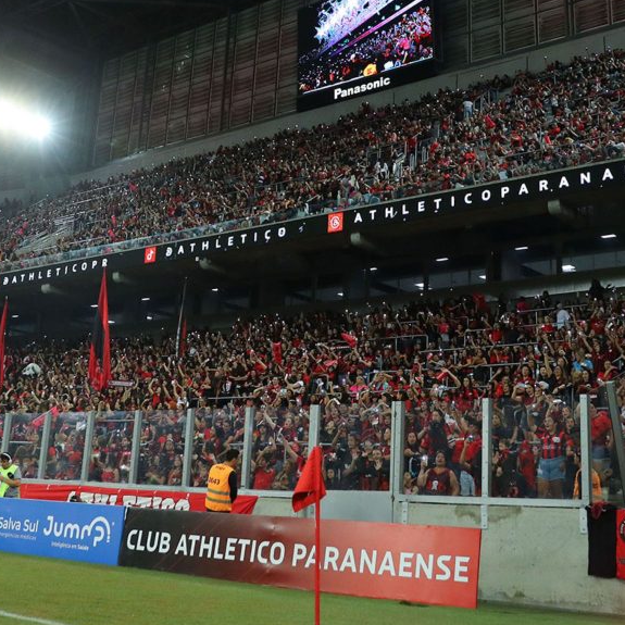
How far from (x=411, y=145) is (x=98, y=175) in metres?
19.4

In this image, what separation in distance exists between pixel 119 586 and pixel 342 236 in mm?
14752

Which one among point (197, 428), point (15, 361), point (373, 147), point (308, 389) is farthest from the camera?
point (15, 361)

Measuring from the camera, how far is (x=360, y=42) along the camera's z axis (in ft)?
97.4

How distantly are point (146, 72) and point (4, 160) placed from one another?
1042 cm

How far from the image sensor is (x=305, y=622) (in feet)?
25.0

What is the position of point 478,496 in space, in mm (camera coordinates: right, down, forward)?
(2467, 2725, 11645)

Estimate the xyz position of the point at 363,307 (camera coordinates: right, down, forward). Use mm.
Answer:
(1692, -180, 26034)

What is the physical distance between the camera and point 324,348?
69.2ft

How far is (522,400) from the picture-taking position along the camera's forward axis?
11.4m

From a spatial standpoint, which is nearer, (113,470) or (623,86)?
(113,470)

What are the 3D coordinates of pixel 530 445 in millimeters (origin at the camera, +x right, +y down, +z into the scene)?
(3102, 1883, 11149)

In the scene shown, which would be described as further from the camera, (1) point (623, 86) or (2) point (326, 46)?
(2) point (326, 46)

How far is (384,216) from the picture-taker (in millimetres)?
21342

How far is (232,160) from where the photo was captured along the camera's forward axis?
3128 centimetres

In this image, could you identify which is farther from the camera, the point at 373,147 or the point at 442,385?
the point at 373,147

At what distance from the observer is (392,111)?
28.5 metres

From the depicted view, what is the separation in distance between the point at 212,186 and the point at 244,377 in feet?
34.9

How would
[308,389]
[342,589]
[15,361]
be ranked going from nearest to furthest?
[342,589]
[308,389]
[15,361]

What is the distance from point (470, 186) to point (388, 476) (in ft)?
32.7

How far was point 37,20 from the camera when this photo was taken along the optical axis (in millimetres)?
38999

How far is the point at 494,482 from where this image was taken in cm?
1153

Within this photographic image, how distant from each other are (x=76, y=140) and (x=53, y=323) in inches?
433
